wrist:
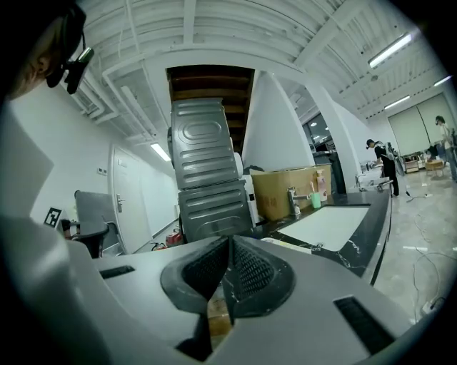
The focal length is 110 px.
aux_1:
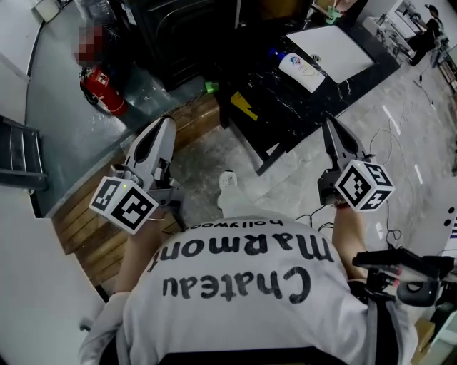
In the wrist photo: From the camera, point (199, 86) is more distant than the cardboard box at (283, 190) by 61 centimetres.
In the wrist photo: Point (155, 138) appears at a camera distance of 209 centimetres.
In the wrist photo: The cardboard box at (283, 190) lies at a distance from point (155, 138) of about 275 centimetres.
